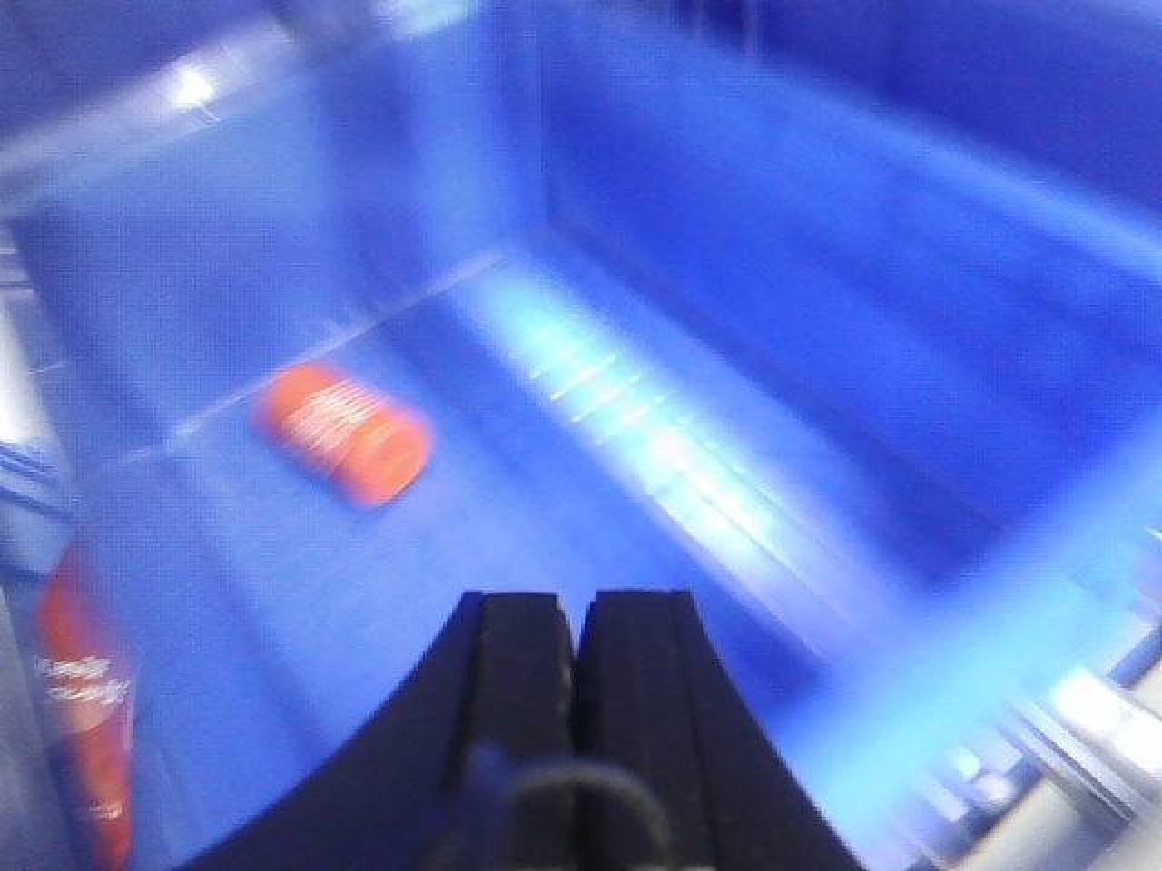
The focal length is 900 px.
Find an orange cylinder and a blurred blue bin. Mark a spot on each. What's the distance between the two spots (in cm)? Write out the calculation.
Orange cylinder: at (342, 434), depth ≈ 46.9 cm
Blurred blue bin: at (817, 273), depth ≈ 42.5 cm
Difference in the image plane ≈ 24.8 cm
Depth difference = 46.9 - 42.5 = 4.4 cm
Total distance = √(difference in the image plane² + depth difference²) = √(24.8² + 4.4²) = 25.2 cm
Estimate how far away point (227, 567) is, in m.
0.460
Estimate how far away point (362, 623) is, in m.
0.427
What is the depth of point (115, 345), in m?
0.476
